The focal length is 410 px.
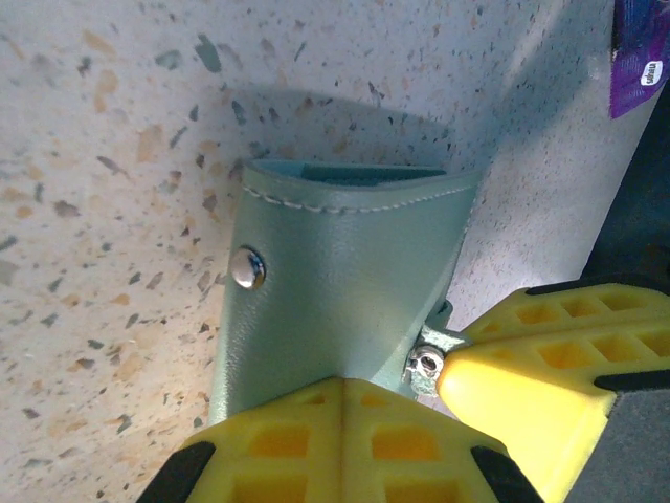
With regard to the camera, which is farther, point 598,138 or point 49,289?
point 598,138

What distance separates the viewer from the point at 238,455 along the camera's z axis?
2.38 inches

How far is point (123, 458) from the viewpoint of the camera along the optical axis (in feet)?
0.236

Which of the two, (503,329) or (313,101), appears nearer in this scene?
(313,101)

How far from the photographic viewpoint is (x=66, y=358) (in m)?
0.057

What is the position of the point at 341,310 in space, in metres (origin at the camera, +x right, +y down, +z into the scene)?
(0.001, 0.011, 0.077)

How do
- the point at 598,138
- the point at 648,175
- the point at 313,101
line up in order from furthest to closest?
1. the point at 648,175
2. the point at 598,138
3. the point at 313,101

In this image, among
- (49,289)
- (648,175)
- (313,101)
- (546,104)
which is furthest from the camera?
(648,175)

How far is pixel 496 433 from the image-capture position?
103 millimetres

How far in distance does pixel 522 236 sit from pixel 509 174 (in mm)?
70

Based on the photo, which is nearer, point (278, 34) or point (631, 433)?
point (278, 34)

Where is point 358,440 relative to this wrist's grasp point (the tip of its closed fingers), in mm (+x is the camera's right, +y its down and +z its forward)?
(2, -4, -29)

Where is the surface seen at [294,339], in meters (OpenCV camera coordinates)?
(-0.007, 0.016, 0.073)

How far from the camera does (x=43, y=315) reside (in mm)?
53

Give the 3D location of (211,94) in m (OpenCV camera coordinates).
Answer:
(-0.018, -0.023, 0.059)

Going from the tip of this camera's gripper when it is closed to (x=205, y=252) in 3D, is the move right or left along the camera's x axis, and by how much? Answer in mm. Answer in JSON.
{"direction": "left", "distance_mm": 23}

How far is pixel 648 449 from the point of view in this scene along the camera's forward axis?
0.089 m

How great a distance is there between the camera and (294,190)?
6.2 centimetres

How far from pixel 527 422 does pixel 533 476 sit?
0.013 m

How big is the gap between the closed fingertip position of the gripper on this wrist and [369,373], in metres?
0.009

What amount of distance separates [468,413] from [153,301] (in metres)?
0.086

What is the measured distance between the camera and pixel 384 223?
0.077 metres

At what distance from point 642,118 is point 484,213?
38.9cm

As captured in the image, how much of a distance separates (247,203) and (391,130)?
4.5cm

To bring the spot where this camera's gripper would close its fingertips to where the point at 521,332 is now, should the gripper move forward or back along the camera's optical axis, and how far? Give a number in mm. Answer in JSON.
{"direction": "forward", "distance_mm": 19}

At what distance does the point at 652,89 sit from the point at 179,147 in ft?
1.056

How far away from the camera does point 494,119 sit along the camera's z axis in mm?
138
